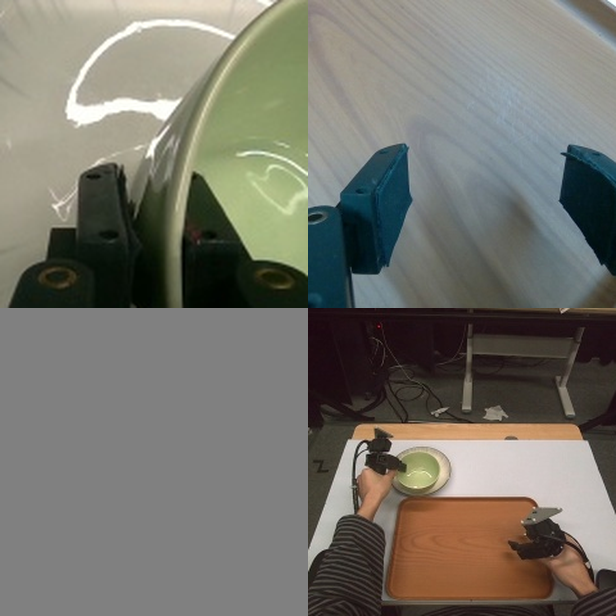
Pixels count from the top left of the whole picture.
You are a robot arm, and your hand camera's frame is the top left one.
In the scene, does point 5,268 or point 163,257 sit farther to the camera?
point 5,268

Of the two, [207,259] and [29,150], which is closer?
[207,259]

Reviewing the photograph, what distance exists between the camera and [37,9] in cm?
14.2

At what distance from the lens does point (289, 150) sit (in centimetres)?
15.0

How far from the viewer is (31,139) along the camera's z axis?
0.14 meters

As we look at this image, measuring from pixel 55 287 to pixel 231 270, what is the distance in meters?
0.03

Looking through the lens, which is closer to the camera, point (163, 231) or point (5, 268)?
point (163, 231)

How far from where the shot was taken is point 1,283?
0.12m

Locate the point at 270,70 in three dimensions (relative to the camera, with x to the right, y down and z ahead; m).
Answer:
(0.026, -0.019, 0.116)

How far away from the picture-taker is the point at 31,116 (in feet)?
0.46

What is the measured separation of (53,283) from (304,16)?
0.224ft

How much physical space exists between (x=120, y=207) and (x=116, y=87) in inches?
3.04

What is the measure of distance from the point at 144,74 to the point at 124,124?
0.064 feet

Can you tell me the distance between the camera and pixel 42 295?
0.06 m

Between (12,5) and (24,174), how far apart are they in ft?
0.16

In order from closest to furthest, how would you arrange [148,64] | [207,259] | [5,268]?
[207,259] < [5,268] < [148,64]

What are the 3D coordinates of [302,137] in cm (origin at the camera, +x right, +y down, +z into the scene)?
(4.3, -0.4, 14.5)

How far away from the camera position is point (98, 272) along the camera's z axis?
74 millimetres

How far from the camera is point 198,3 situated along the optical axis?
17.5 centimetres

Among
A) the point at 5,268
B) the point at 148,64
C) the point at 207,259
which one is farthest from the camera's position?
the point at 148,64

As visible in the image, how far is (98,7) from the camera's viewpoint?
0.16m

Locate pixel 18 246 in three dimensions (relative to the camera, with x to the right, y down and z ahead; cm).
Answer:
(-3.9, 2.7, 13.1)

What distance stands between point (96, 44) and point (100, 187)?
7.6 centimetres
